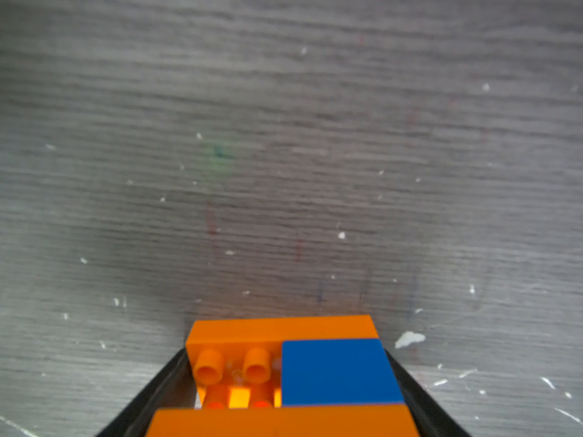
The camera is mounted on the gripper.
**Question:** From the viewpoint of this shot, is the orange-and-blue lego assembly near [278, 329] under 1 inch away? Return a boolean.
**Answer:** False

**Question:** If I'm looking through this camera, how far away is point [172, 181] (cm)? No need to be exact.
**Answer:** About 7 centimetres

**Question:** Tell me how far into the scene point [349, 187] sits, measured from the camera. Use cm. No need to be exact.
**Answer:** About 7 centimetres

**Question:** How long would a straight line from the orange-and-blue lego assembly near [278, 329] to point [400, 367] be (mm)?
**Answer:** About 41 millimetres

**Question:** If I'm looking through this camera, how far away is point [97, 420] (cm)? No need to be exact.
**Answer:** About 11 centimetres

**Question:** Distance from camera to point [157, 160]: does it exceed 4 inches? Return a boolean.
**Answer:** False

